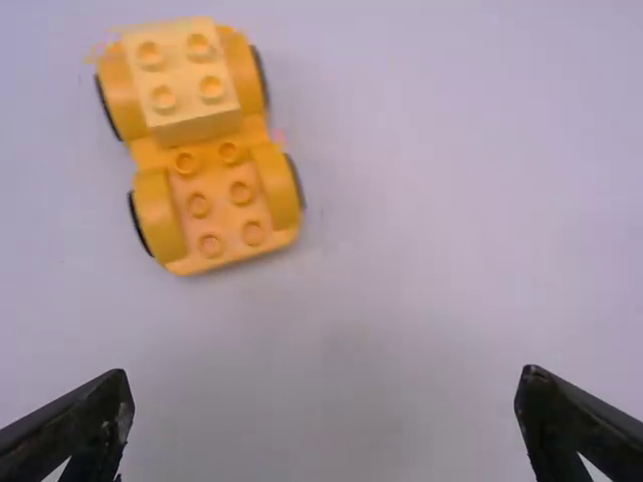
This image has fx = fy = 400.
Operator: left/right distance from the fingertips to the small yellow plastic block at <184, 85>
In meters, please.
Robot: 0.048 meters to the left, approximately.
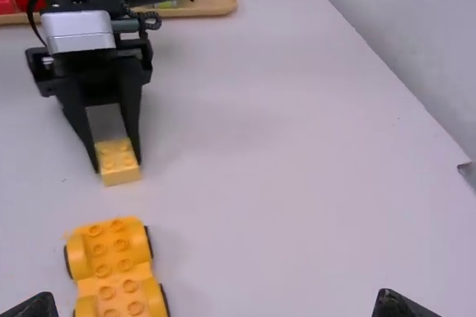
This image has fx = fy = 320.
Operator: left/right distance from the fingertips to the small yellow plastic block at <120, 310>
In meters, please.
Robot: 0.064 meters to the left, approximately.
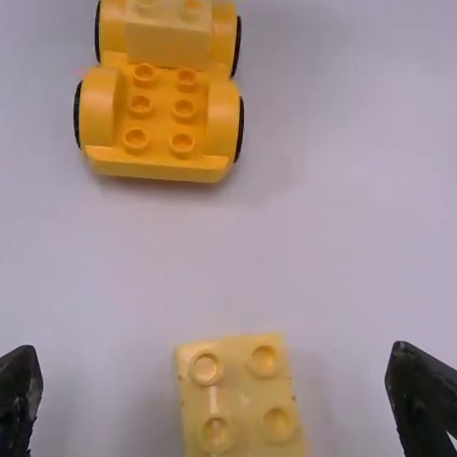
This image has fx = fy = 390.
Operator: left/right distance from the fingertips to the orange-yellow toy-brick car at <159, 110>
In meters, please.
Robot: 0.021 meters to the left, approximately.
